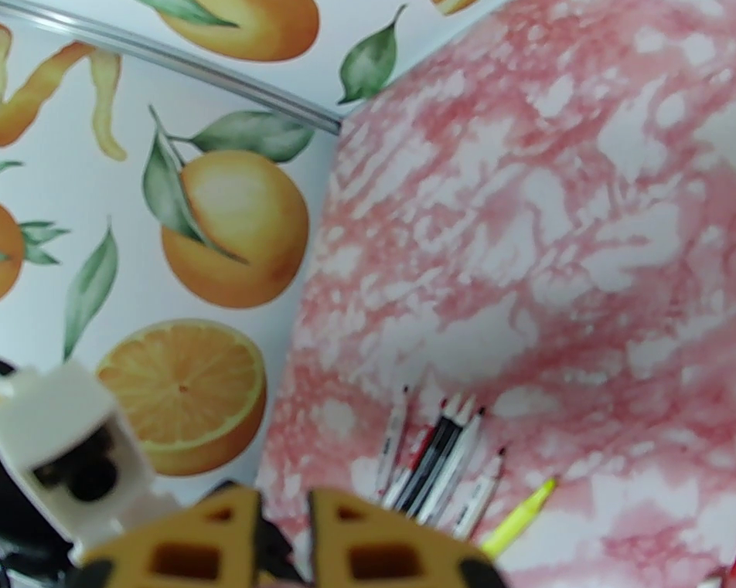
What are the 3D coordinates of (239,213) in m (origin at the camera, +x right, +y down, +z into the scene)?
(-0.220, -0.139, 0.867)

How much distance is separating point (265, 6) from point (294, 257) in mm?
437

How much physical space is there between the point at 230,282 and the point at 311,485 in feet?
1.290

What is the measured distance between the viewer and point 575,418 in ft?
1.071

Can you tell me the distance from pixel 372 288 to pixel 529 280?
259 millimetres

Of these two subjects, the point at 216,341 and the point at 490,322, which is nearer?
the point at 490,322

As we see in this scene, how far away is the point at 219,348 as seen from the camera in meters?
0.841

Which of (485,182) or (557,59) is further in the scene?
(485,182)

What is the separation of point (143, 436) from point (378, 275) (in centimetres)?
48.0

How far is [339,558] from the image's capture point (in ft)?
0.216

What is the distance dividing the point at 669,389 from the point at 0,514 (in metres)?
0.364

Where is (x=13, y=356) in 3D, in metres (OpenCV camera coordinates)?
(-0.549, 0.110, 0.665)

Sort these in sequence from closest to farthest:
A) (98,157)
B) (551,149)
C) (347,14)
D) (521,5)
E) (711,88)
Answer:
(711,88)
(551,149)
(521,5)
(347,14)
(98,157)

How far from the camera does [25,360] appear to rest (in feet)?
2.217

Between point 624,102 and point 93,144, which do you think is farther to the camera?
point 93,144

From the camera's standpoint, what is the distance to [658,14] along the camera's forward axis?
1.041ft

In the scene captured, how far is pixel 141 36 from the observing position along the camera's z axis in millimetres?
749

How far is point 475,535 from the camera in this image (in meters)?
0.366

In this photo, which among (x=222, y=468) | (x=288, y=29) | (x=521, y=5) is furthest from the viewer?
(x=222, y=468)

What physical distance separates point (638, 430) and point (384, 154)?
530 mm

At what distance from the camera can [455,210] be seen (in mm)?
521

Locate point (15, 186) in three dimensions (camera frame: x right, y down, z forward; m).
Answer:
(-0.559, -0.167, 0.671)

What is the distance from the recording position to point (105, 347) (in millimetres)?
745
